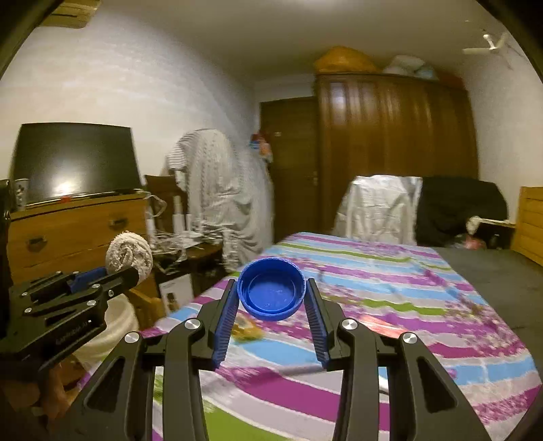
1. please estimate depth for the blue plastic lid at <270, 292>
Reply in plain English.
From the look of it, the blue plastic lid at <270, 292> is 0.12 m from the camera.
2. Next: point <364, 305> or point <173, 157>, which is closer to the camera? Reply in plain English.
Of point <364, 305> and point <173, 157>, the shallower in depth is point <364, 305>.
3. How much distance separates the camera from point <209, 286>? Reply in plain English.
The depth of point <209, 286> is 1.32 m.
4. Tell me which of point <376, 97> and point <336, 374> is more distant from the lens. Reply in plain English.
Of point <376, 97> and point <336, 374>, the one farther from the camera is point <376, 97>.
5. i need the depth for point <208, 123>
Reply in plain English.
The photo places point <208, 123> at a depth of 1.87 m.
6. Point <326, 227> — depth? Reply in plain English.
Point <326, 227> is at a depth of 2.15 m.
